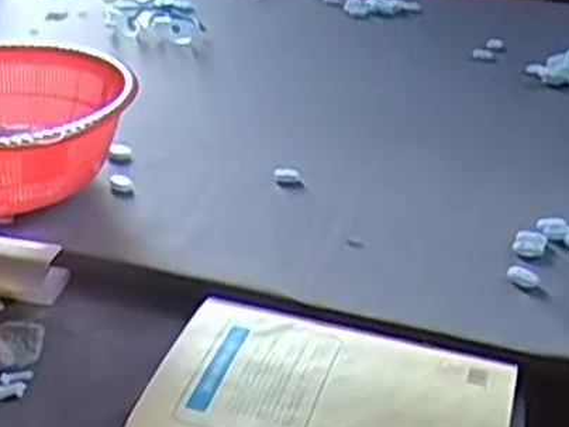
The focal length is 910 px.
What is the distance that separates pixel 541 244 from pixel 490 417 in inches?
8.67

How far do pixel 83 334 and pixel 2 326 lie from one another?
0.185 feet

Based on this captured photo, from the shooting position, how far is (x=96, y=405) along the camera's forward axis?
1.808ft

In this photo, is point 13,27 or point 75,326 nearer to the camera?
point 75,326

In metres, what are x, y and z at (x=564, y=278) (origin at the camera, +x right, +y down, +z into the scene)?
(0.201, 0.047, 0.670)

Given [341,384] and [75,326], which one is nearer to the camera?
[341,384]

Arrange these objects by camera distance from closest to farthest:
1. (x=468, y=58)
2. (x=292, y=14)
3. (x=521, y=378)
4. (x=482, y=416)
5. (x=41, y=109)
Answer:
1. (x=482, y=416)
2. (x=521, y=378)
3. (x=41, y=109)
4. (x=468, y=58)
5. (x=292, y=14)

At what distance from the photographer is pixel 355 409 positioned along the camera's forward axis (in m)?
0.530

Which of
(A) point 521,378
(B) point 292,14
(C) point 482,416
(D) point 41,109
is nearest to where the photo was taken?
(C) point 482,416

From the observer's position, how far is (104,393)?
560 mm

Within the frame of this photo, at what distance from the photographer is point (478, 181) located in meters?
1.064

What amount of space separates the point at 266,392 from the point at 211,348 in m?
0.057

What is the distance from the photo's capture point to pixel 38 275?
0.645 m

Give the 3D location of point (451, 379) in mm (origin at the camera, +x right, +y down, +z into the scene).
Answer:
(101, 101, 558)

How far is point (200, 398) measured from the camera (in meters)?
0.546

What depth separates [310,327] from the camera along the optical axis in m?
0.609

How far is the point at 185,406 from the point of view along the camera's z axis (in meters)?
0.540

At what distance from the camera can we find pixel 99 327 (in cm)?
61.9

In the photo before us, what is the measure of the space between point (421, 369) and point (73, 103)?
0.445 meters

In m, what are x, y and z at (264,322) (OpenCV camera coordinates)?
(-0.014, 0.073, 0.611)

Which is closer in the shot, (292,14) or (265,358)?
(265,358)

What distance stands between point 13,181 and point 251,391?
269 millimetres

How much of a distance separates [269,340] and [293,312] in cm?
4.3
